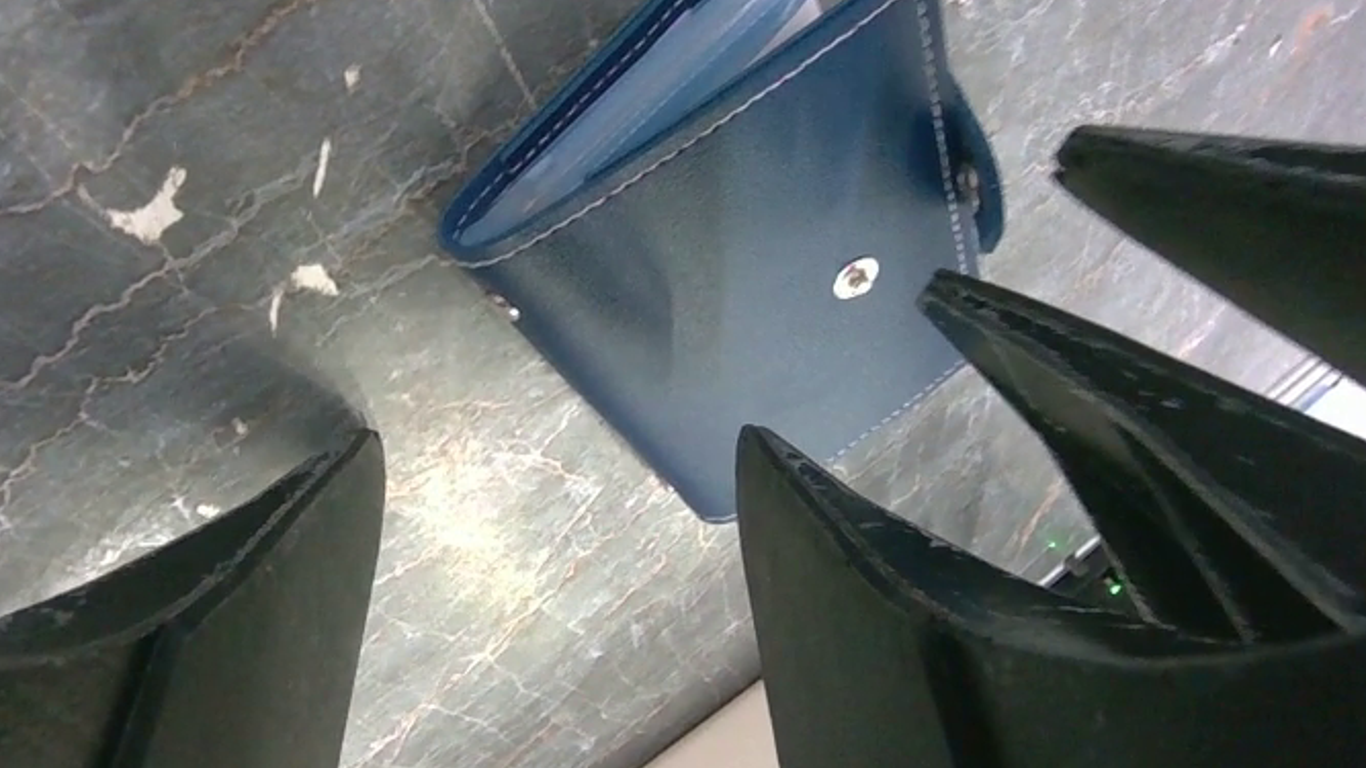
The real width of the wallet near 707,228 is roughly 82 mm.
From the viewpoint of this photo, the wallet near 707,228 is 139 mm away.
